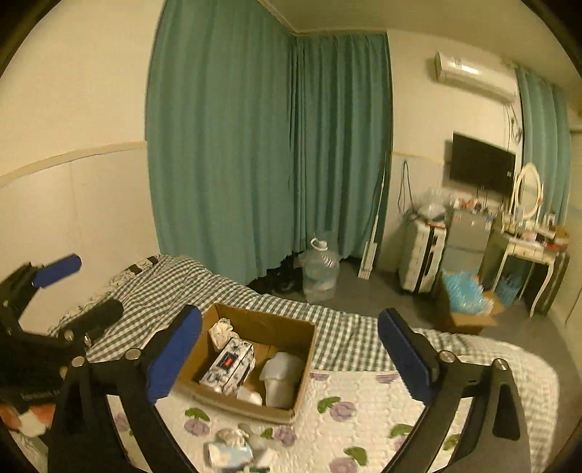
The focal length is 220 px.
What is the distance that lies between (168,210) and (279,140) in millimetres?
1197

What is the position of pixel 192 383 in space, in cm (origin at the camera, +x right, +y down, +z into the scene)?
(-15.2, 21.8, 27.7)

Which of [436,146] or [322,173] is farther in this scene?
[322,173]

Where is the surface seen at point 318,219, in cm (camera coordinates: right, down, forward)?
(29.2, -24.2, 224.1)

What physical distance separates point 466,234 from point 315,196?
145.1 cm

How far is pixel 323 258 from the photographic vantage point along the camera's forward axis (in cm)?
159.4

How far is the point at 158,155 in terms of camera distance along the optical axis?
2.450 ft

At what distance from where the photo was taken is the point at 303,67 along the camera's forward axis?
1684mm

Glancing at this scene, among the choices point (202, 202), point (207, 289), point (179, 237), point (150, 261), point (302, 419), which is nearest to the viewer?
point (302, 419)

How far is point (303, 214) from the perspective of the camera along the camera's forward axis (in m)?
2.237

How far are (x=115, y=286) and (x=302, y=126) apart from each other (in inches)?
76.93

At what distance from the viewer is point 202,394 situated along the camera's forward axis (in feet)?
0.965

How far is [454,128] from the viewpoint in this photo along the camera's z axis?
1.374 metres

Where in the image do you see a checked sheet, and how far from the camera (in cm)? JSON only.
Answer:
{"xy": [174, 287], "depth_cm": 64.6}

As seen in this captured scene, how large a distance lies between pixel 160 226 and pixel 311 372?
798 mm

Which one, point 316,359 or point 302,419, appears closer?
point 302,419

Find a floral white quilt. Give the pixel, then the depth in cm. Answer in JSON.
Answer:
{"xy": [363, 400], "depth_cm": 32.6}

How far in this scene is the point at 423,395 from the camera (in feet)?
0.182

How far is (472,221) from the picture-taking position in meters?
1.283
